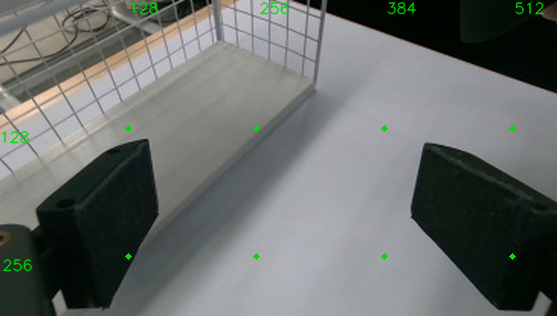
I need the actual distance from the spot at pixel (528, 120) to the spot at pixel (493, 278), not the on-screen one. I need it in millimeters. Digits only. 391
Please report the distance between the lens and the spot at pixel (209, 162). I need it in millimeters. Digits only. 311
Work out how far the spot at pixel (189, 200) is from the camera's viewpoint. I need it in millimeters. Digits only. 287
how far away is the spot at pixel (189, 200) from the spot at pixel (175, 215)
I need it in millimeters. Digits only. 19
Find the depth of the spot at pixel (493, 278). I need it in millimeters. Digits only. 78
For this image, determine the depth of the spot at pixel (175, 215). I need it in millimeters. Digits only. 278
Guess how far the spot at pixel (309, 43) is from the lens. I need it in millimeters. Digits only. 476
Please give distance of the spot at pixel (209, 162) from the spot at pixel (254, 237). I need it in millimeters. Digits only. 83
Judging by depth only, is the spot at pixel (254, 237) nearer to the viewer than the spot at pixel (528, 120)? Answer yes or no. Yes.
